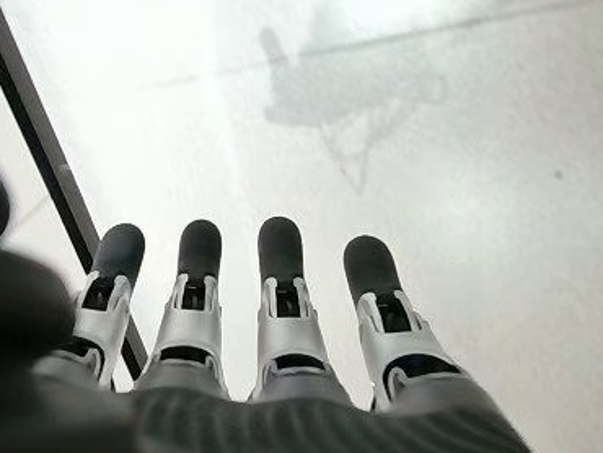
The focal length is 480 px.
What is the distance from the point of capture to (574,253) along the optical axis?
0.646m

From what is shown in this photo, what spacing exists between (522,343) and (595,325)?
0.084 m

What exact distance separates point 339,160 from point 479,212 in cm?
17.4

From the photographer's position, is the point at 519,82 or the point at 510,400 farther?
the point at 510,400

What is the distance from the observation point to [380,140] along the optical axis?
0.591 meters

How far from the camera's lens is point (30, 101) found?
0.530 m

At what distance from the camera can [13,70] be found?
0.507 m

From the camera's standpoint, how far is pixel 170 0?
528mm

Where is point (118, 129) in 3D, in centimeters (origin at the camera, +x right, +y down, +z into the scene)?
(-23.4, -12.6, 59.4)

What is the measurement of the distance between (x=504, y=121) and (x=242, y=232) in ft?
1.077

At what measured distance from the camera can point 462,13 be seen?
20.54 inches

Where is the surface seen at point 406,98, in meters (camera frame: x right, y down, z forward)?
(0.109, -0.138, 0.564)

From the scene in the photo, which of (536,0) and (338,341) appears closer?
(536,0)

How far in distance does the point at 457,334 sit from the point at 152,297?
438mm

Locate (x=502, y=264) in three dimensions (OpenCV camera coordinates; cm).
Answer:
(24.1, 4.8, 66.0)

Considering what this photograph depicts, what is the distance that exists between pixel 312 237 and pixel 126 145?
0.899 ft

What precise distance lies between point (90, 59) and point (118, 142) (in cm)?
10.6

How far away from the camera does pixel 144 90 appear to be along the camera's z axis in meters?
0.574

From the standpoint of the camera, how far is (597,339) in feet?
2.312

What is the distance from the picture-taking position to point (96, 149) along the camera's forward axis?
1.974 feet
